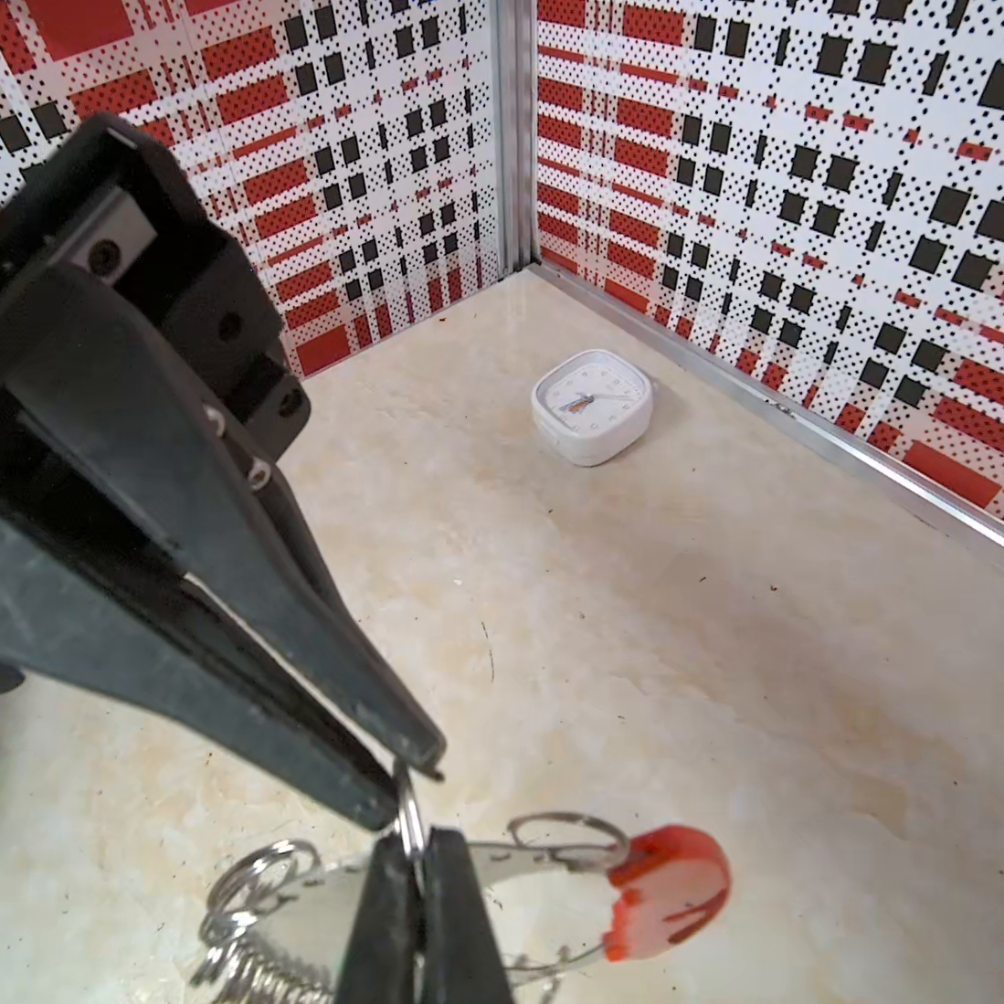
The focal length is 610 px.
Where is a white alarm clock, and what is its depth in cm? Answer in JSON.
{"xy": [592, 397], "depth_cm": 55.1}
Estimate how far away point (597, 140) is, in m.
0.64
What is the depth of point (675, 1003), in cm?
31.6
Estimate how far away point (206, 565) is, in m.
0.09
